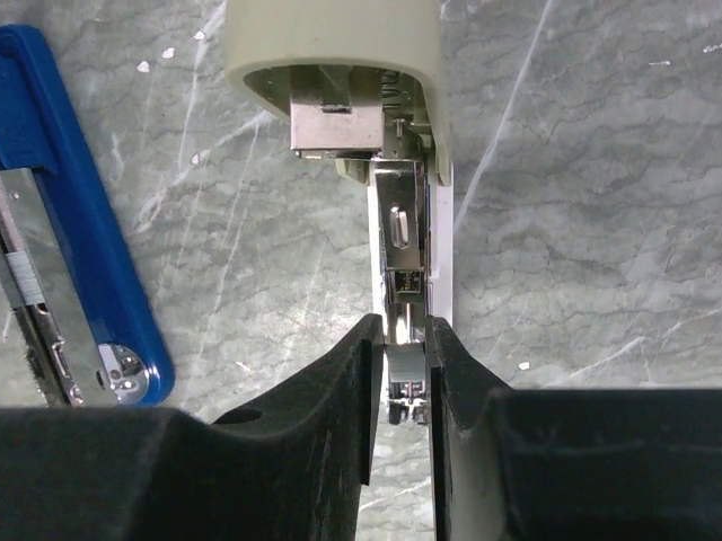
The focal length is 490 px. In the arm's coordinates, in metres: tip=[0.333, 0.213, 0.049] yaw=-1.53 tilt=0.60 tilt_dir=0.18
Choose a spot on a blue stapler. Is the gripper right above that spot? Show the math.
Blue stapler: at (14, 147)
Going straight down, the gripper lands at: (404, 328)
Error right in the picture ≈ -0.133 m
Error up in the picture ≈ 0.054 m
Picture right, in the arm's axes = (cos(yaw), sin(yaw)) = (cos(-1.53), sin(-1.53)) = (0.041, -0.999)
Picture up, in the arm's axes = (-sin(yaw), cos(yaw)) = (0.999, 0.041)
Move = error right * picture right + error up * picture up = -0.133 * (0.041, -0.999) + 0.054 * (0.999, 0.041) = (0.048, 0.135) m
New position = tip + move = (0.333, 0.213) + (0.048, 0.135) = (0.381, 0.348) m
Distance to move = sqrt(0.048^2 + 0.135^2) = 0.143 m
Lined up (within 0.02 m)? 0.143 >= 0.02, so no
